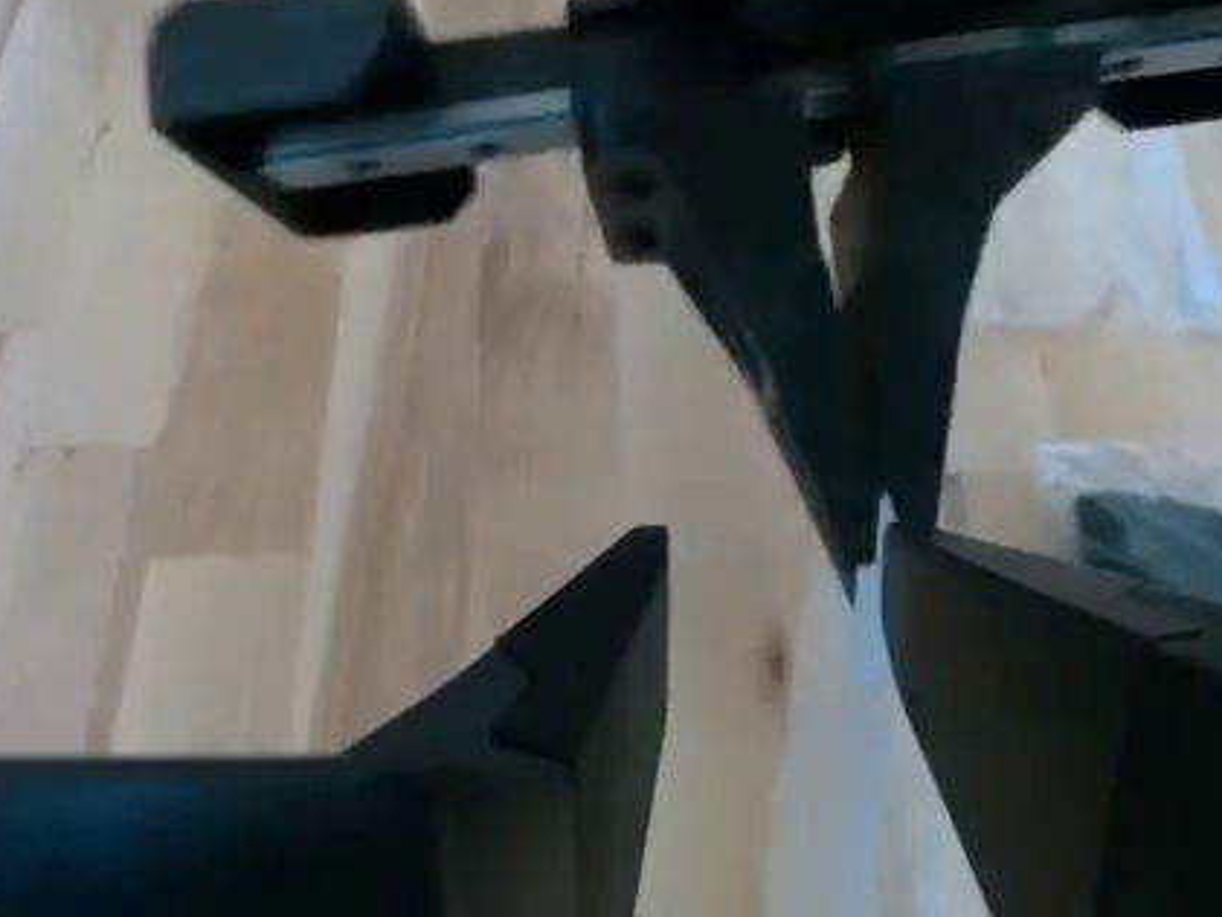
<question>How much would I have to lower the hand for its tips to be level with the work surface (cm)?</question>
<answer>15.0</answer>
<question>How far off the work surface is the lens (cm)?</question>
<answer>25.5</answer>
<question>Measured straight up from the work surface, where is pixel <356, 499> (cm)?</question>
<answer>0.0</answer>
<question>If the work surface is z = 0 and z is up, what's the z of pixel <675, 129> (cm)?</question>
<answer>16.0</answer>
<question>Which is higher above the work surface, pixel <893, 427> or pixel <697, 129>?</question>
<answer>pixel <697, 129></answer>
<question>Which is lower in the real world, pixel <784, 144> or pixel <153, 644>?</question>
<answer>pixel <153, 644></answer>
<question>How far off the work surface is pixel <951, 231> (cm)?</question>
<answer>14.9</answer>
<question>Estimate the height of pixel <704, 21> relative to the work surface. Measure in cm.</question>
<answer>16.2</answer>
